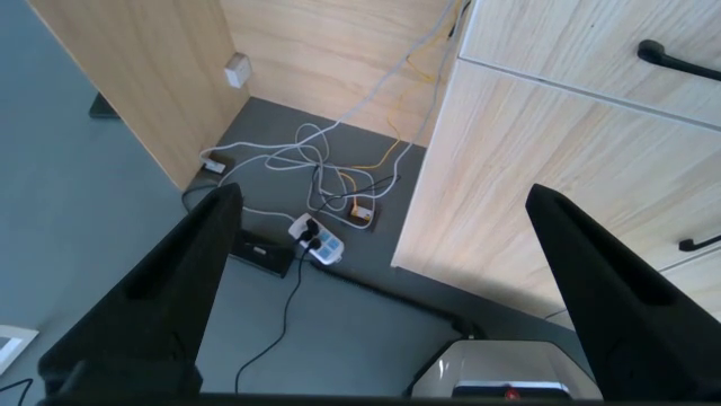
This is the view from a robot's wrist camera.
Please give distance of the point at (665, 105) from the point at (647, 187). Give it in inches. A rough figure will do. 6 in
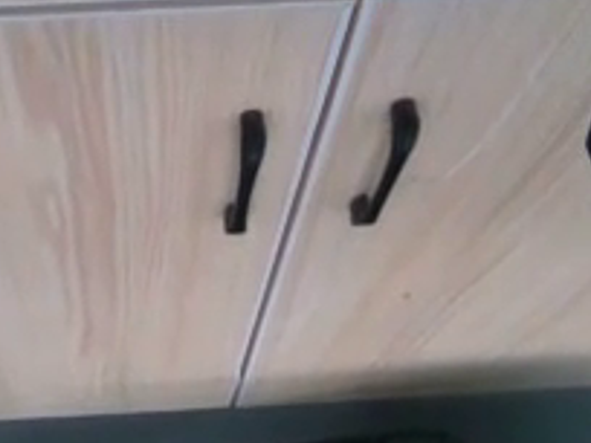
Please give distance of the point at (39, 334) from the point at (569, 322). Give it in inches. A rough figure will do. 17 in
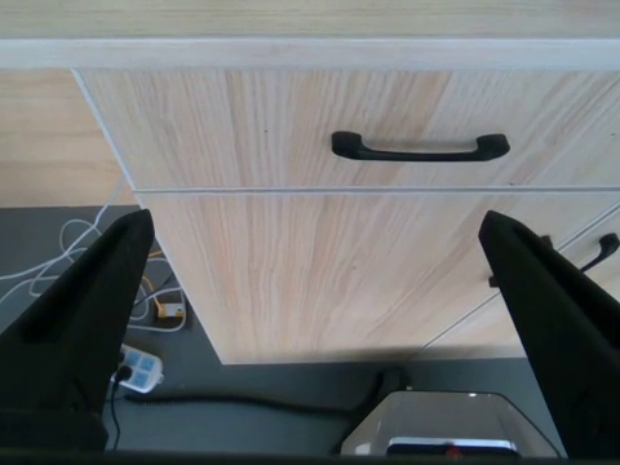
Please give distance of the point at (175, 406) from the point at (242, 379). Give it in inches. A rough figure will do. 6 in
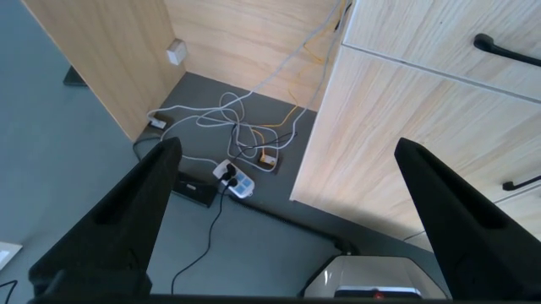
Please give distance of the point at (502, 23) from the point at (150, 42). Give it in inches. A rough figure will do. 40 in
